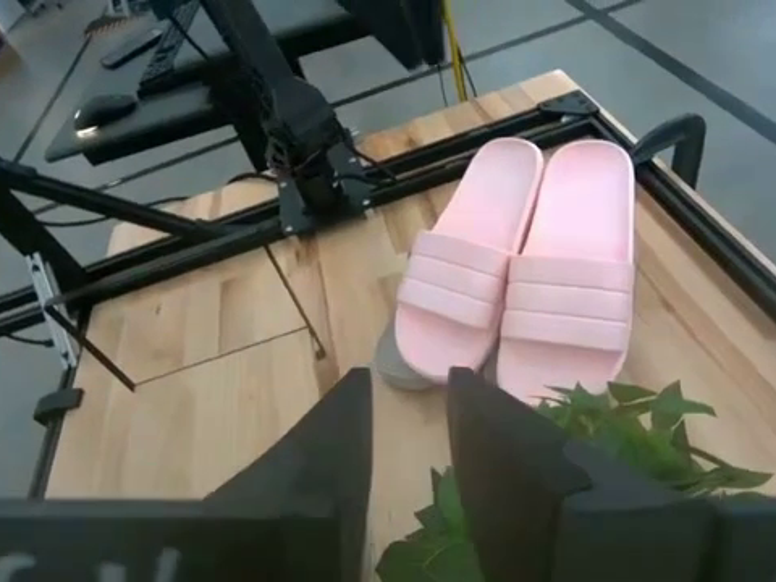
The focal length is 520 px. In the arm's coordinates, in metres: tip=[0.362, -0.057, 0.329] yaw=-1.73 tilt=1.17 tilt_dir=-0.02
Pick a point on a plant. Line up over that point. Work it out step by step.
Plant: pixel (631, 419)
Going straight down, the gripper lands: below the image
Offset right in the image ≈ 0.082 m
Offset up in the image ≈ 0.094 m
Image right, in the arm's axes = (cos(yaw), sin(yaw)) = (cos(-1.73), sin(-1.73)) = (-0.159, -0.987)
Image up, in the arm's axes = (-sin(yaw), cos(yaw)) = (0.987, -0.159)
Move = offset right · image right + offset up · image up = 0.082 · (-0.159, -0.987) + 0.094 · (0.987, -0.159) = (0.080, -0.096) m
New position = tip + move = (0.362, -0.057) + (0.080, -0.096) = (0.442, -0.153) m
Length of the move = √(0.080² + (-0.096)²) = 0.125 m
Lined up before moving (within 0.02 m)? 0.125 ≥ 0.02, so no
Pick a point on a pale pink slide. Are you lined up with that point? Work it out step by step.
Pale pink slide: pixel (451, 290)
Going straight down, the gripper lands: below the image
Offset right in the image ≈ -0.008 m
Offset up in the image ≈ 0.262 m
Image right, in the arm's axes = (cos(yaw), sin(yaw)) = (cos(-1.73), sin(-1.73)) = (-0.159, -0.987)
Image up, in the arm's axes = (-sin(yaw), cos(yaw)) = (0.987, -0.159)
Move = offset right · image right + offset up · image up = -0.008 · (-0.159, -0.987) + 0.262 · (0.987, -0.159) = (0.260, -0.034) m
New position = tip + move = (0.362, -0.057) + (0.260, -0.034) = (0.622, -0.091) m
Length of the move = √(0.260² + (-0.034)²) = 0.262 m
Lined up (within 0.02 m)? 0.262 ≥ 0.02, so no
